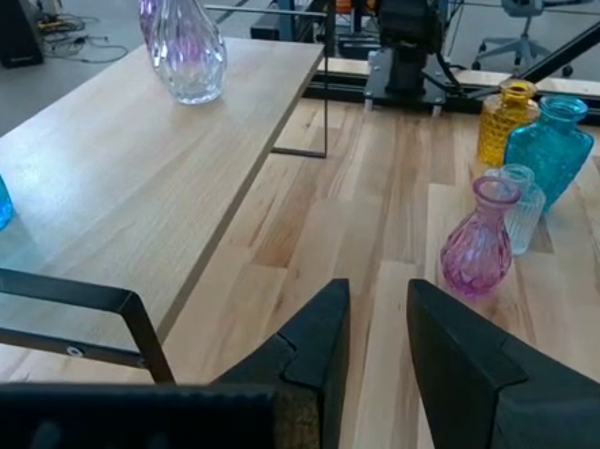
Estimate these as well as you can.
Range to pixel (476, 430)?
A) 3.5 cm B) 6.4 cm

B

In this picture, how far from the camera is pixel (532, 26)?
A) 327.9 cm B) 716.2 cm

A

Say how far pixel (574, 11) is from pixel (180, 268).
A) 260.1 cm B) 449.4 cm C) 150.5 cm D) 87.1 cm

B

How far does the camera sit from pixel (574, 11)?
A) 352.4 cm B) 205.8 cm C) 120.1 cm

A

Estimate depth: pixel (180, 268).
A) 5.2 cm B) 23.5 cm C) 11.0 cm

B

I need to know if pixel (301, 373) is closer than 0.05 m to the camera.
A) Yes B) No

B

